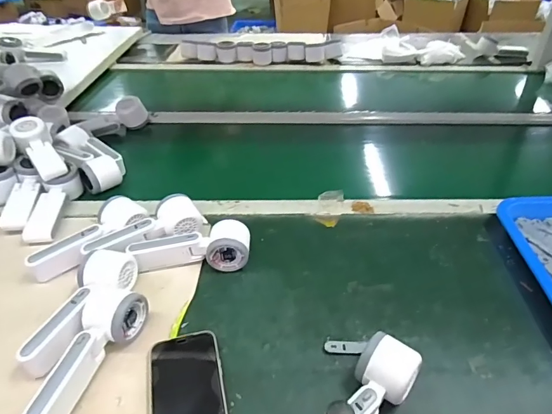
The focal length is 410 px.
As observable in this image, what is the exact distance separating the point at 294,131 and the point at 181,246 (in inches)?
56.20

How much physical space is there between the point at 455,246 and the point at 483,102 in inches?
40.77

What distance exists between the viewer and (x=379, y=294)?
54.8 centimetres

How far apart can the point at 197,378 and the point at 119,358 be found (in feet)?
0.345

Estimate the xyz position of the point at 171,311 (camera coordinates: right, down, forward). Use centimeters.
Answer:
(-13.5, 13.7, 54.4)

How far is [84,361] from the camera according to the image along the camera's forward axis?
1.512ft

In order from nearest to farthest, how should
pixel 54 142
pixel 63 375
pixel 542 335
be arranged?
1. pixel 63 375
2. pixel 542 335
3. pixel 54 142

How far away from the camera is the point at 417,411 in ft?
1.408

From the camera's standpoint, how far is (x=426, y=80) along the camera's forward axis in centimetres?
132.4

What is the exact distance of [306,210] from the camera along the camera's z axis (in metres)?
0.703

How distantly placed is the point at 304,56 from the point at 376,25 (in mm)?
1357

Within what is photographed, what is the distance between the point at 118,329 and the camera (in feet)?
1.587

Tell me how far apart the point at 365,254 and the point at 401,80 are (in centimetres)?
95.9

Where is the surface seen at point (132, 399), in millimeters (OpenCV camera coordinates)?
(-155, 210, 459)

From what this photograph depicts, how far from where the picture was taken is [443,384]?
451 millimetres

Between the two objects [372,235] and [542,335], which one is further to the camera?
[372,235]

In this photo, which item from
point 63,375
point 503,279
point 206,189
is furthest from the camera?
point 206,189

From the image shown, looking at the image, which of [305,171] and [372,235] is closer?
[372,235]

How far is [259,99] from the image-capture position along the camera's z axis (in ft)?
5.782

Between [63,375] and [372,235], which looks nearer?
[63,375]

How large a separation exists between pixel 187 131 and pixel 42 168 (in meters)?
1.204

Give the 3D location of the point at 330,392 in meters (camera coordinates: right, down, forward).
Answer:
(0.061, 0.206, 0.450)

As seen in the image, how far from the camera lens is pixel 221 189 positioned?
2.024 meters
